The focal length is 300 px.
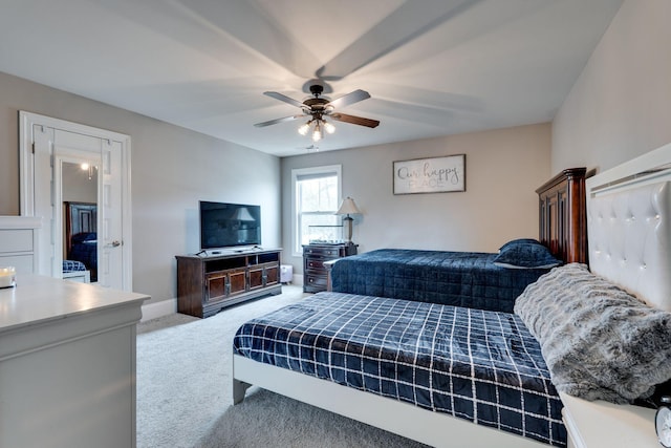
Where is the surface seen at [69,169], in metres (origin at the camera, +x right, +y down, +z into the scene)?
(-2.66, -0.55, 3.03)

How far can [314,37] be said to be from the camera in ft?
6.66

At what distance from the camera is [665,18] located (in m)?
1.34

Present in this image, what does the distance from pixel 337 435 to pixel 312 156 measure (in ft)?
15.0

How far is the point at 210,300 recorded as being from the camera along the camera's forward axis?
382 cm

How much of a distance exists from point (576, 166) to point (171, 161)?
14.8 feet

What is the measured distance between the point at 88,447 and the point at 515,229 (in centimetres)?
448

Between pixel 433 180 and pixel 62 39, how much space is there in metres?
4.20

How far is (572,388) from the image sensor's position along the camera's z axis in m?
1.08

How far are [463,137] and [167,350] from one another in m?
4.44

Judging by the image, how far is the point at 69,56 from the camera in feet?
7.55

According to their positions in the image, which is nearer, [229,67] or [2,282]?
[2,282]

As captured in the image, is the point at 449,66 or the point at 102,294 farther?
the point at 449,66

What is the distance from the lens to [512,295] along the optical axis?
2539 millimetres

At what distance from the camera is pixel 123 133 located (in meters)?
3.42

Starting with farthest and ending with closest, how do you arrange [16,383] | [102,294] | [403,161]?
1. [403,161]
2. [102,294]
3. [16,383]

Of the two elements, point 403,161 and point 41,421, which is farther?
point 403,161

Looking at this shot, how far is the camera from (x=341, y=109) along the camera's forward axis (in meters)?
3.47

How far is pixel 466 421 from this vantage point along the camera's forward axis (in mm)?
1384

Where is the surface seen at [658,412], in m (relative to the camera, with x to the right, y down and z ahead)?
(0.87, 0.51, 0.81)

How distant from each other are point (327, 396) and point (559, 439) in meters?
1.07

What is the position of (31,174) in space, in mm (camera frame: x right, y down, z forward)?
(-2780, -451, 2766)

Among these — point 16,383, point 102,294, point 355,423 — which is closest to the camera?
point 16,383
